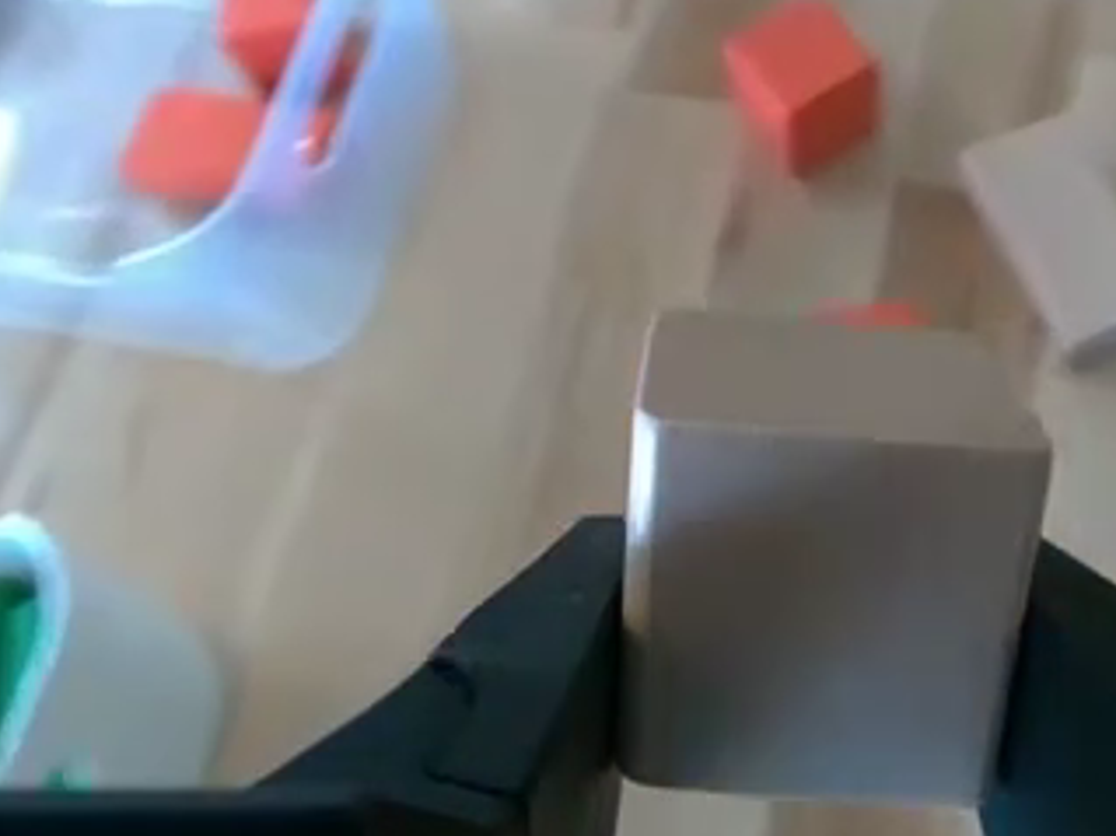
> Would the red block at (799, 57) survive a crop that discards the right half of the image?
no
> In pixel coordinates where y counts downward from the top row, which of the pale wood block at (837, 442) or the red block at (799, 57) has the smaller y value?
the red block
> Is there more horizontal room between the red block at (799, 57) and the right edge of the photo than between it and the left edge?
no
